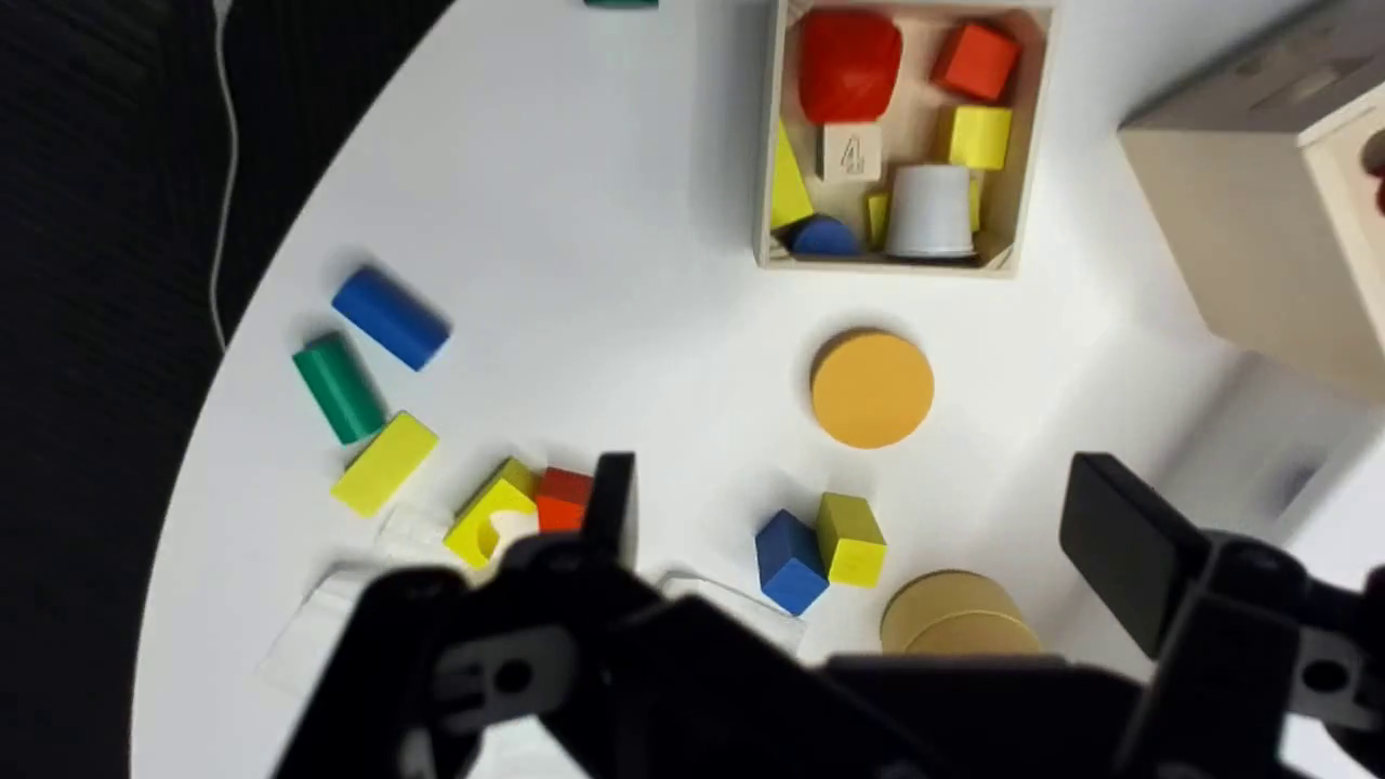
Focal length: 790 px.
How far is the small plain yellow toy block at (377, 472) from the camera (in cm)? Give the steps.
Physical size ≈ 6.4 cm
Edges: (348, 506), (421, 424)
Apparent size = √((421 − 348)² + (506 − 424)²) = 110 px
Distance = focal length × physical size ÷ apparent size = 790 × 6.4 ÷ 110 = 46.0 cm
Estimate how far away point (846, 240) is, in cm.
42.9
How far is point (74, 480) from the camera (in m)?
1.302
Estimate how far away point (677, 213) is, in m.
0.451
